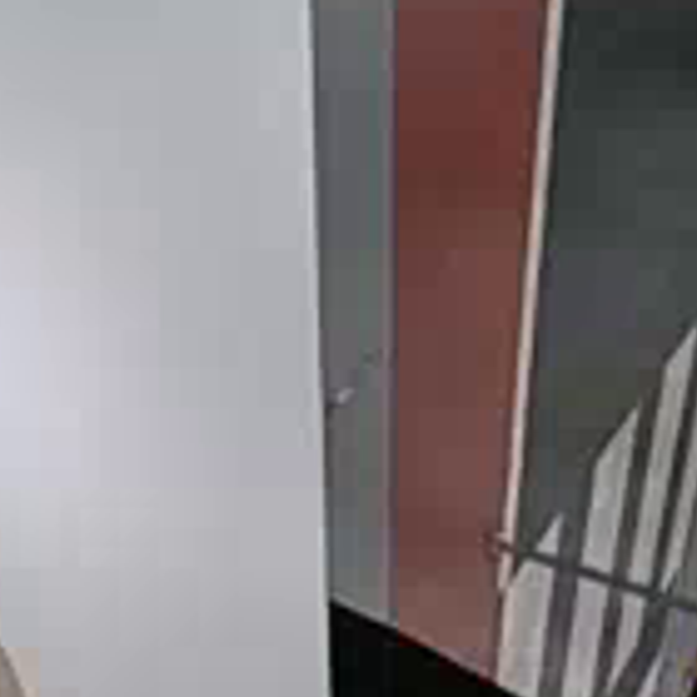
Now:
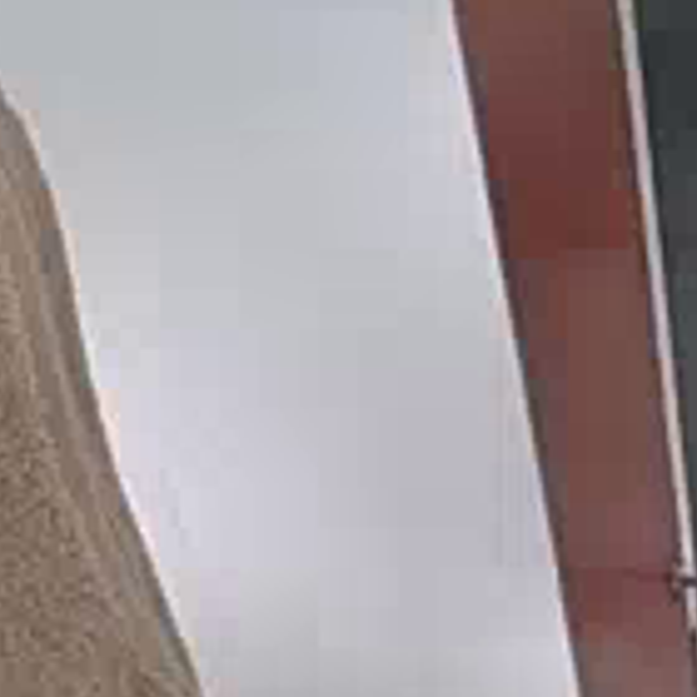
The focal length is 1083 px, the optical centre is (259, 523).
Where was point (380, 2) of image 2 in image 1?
[244, 63]
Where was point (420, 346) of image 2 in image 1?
[231, 348]
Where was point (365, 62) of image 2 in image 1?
[222, 112]
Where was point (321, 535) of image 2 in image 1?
[116, 494]
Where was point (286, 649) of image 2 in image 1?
[70, 582]
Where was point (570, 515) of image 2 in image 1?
[408, 464]
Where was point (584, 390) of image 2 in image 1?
[444, 350]
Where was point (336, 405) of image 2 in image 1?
[147, 391]
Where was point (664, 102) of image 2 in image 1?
[575, 87]
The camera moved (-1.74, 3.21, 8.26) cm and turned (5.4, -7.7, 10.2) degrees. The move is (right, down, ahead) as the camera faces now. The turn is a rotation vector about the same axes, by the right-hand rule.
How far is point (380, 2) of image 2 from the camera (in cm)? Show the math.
In image 1: (244, 63)
Lens distortion: small
Without the rotation = (244, 63) rotated by (-5.4, 7.7, -10.2) degrees = (317, 175)
Disparity in y = 175 − 2 = 173 px
Pixels from centre = 175 − 523 = -348 px
Depth = (focal length × move down − pixels from centre × move ahead) ÷ disparity = (1083 × 3.21 − (-348) × 8.26) ÷ 173 = (3476.43 − (-2874.48)) ÷ 173 = 6350.91 ÷ 173 = 36.7 cm
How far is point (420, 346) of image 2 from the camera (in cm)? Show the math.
In image 1: (231, 348)
Lens distortion: small
Without the rotation = (231, 348) rotated by (-5.4, 7.7, -10.2) degrees = (354, 445)
Disparity in y = 445 − 346 = 99 px
Pixels from centre = 445 − 523 = -78 px
Depth = (focal length × move down − pixels from centre × move ahead) ÷ disparity = (1083 × 3.21 − (-78) × 8.26) ÷ 99 = (3476.43 − (-644.28)) ÷ 99 = 4120.71 ÷ 99 = 41.6 cm
